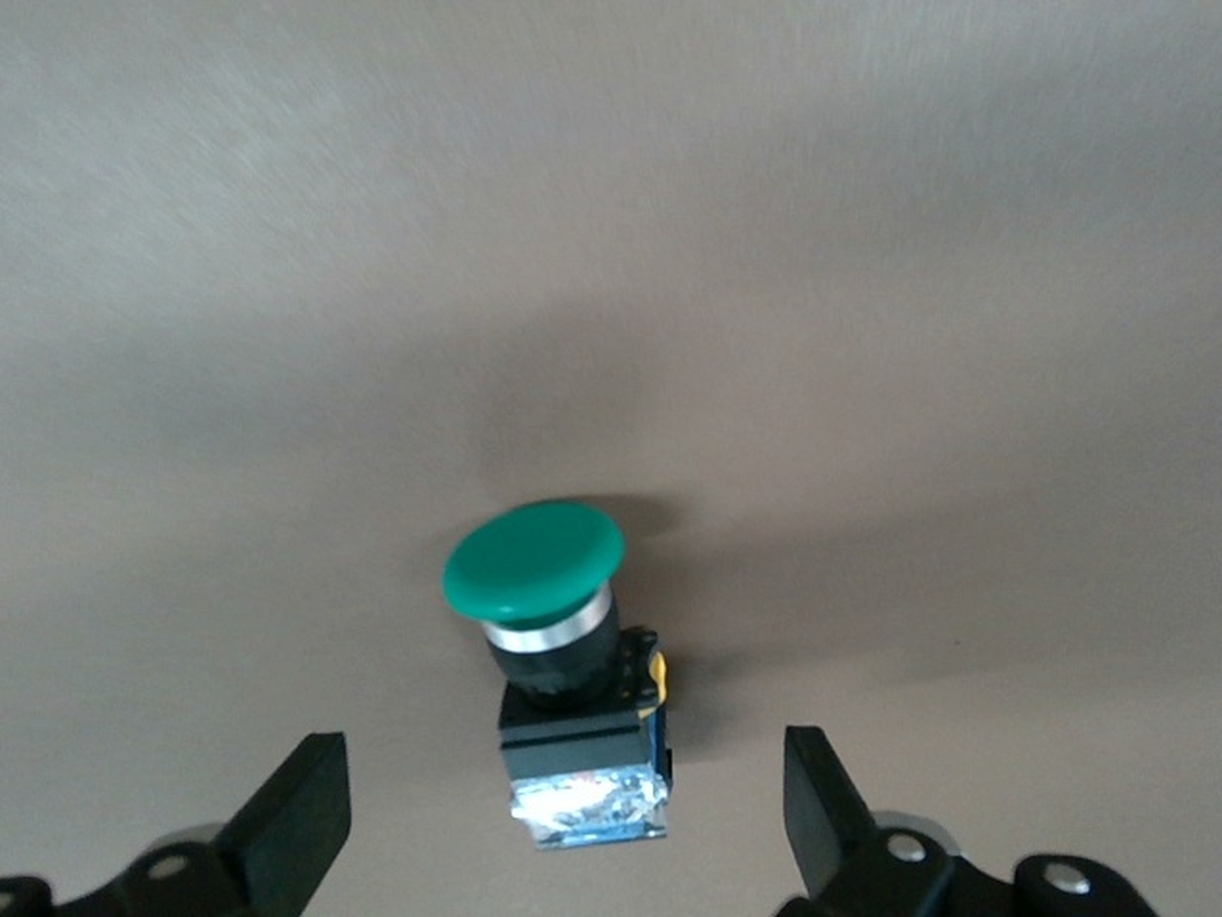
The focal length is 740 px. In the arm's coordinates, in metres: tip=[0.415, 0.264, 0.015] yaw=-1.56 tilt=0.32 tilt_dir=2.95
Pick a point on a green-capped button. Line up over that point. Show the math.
Green-capped button: at (531, 564)
Spot straight below the gripper: (570, 746)
Error right in the image ≈ -0.007 m
Error up in the image ≈ 0.045 m
Image right, in the arm's axes = (cos(yaw), sin(yaw)) = (cos(-1.56), sin(-1.56)) = (0.011, -1.000)
Image up, in the arm's axes = (-sin(yaw), cos(yaw)) = (1.000, 0.011)
Move = error right * image right + error up * image up = -0.007 * (0.011, -1.000) + 0.045 * (1.000, 0.011) = (0.045, 0.007) m
Target = tip + move = (0.415, 0.264) + (0.045, 0.007) = (0.460, 0.271) m
Distance to move = sqrt(0.045^2 + 0.007^2) = 0.046 m
Already lined up (within 0.02 m)? 0.046 >= 0.02, so no
